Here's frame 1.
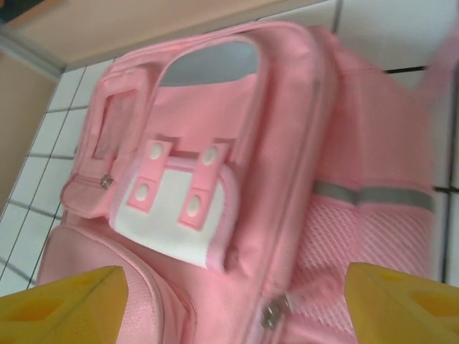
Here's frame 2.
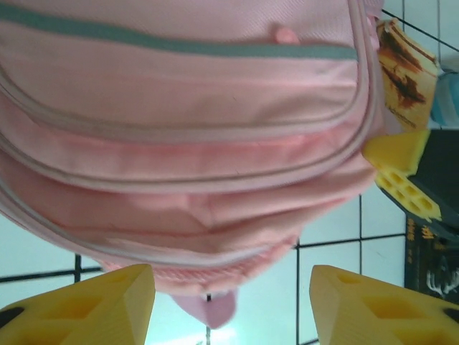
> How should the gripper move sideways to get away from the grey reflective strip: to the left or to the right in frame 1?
left
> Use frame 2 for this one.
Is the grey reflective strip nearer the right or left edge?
left
